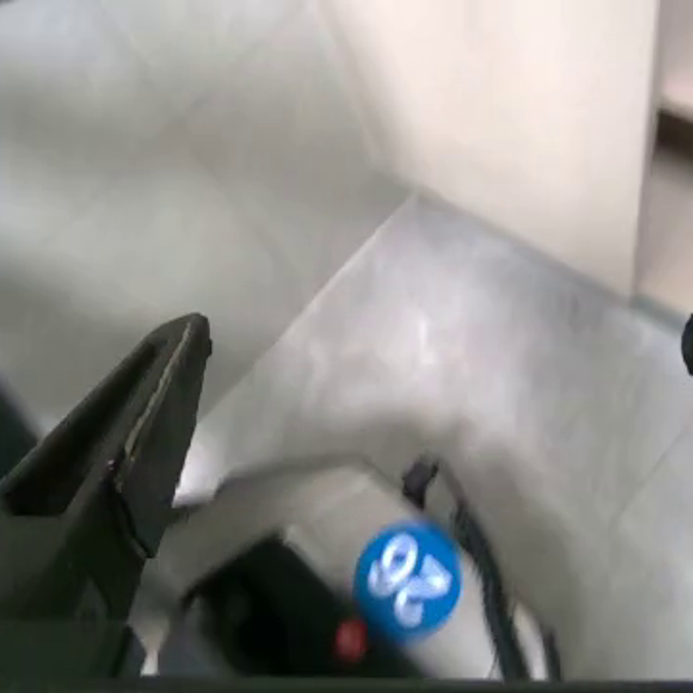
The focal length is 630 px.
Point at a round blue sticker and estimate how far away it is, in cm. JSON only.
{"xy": [409, 568], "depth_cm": 54.9}
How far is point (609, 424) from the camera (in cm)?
81.3
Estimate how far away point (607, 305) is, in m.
0.869
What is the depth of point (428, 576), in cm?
54.3
